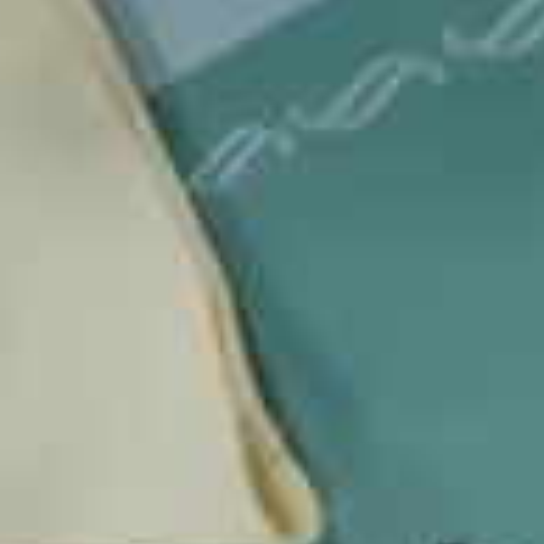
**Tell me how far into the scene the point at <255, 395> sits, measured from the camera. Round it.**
about 11 inches

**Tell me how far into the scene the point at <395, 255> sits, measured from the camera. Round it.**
about 10 inches

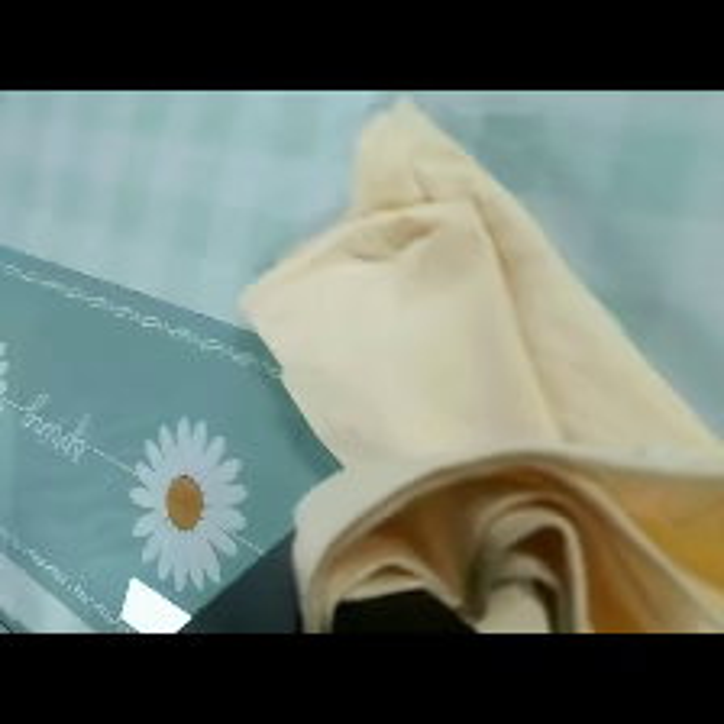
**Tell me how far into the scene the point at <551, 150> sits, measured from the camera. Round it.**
about 15 inches

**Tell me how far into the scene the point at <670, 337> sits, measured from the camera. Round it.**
about 14 inches

